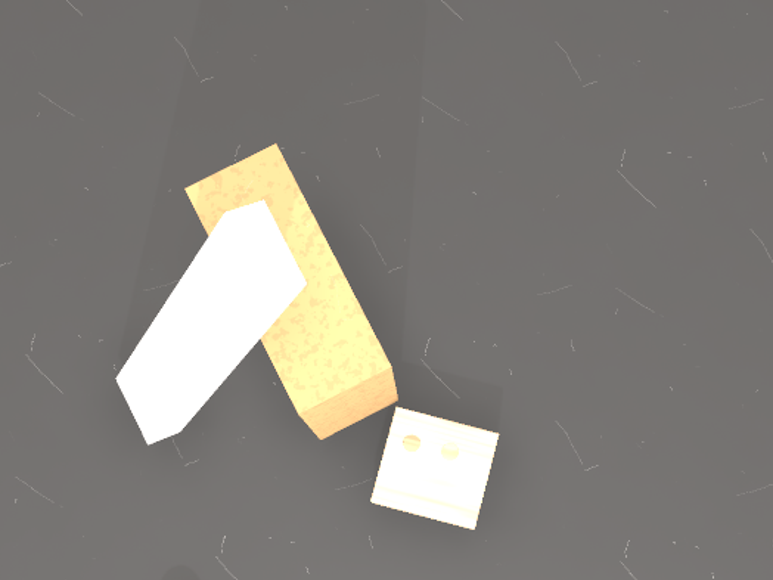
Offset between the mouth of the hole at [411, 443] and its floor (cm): 0.8
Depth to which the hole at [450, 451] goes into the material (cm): 0.4
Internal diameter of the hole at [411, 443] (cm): 1.0
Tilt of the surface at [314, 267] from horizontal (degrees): 0
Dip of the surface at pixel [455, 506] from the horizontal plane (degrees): 0
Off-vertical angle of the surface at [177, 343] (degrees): 28
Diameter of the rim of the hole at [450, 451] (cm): 1.0
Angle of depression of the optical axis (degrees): 78
